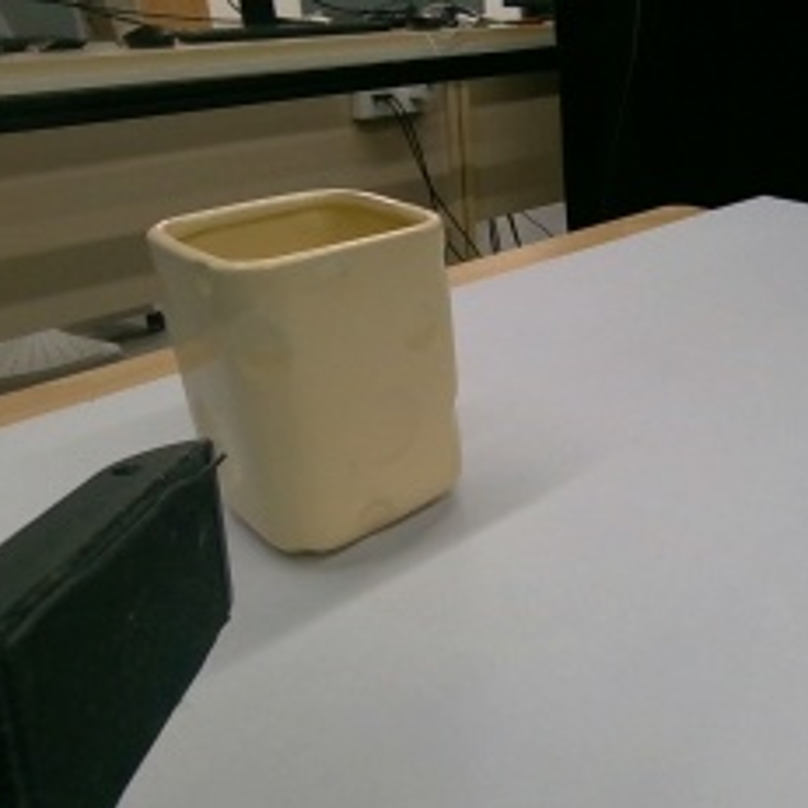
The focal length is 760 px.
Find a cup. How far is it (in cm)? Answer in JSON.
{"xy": [302, 288], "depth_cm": 22.3}
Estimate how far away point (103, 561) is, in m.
0.066
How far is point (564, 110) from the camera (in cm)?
155.6
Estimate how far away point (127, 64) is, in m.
1.228
